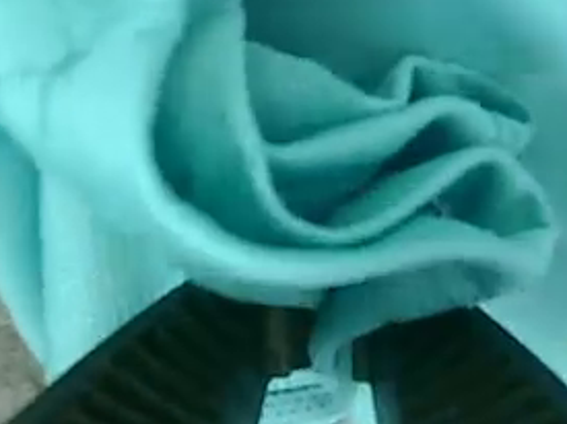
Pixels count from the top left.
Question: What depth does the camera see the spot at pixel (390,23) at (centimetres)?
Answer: 11.0 cm.

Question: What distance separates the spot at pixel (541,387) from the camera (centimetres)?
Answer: 9.9 cm.

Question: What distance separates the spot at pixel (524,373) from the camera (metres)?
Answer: 0.102 m.

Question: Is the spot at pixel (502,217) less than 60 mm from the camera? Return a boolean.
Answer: False

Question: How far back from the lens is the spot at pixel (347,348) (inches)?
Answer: 4.8 in.

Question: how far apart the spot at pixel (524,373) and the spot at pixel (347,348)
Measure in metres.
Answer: 0.027 m.

